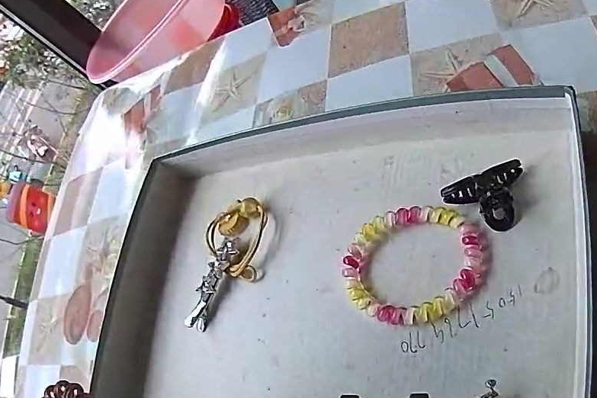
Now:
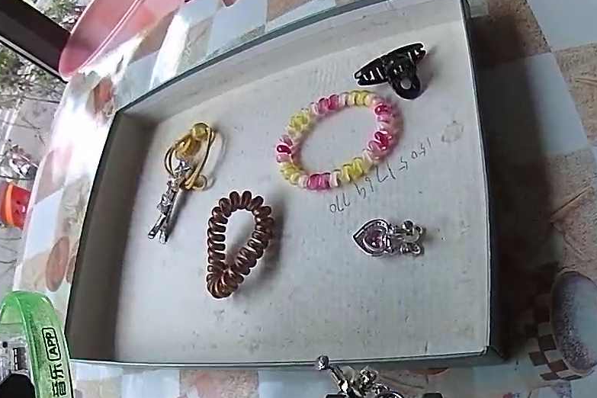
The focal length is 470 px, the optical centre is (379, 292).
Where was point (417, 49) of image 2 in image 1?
[514, 167]
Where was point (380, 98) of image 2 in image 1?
[468, 224]
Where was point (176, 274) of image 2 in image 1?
[216, 370]
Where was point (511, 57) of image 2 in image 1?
out of view
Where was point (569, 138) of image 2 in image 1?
out of view
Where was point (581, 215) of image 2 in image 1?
out of view
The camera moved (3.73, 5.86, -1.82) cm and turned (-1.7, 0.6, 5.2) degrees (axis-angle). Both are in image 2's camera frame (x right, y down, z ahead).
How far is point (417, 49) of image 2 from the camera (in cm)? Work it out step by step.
Same point in image 1: (514, 167)
Lens distortion: too large to triangulate
Estimated depth ≈ 24.3 cm
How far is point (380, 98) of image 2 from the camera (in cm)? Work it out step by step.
Same point in image 1: (468, 224)
Lens distortion: too large to triangulate
Estimated depth ≈ 24.6 cm
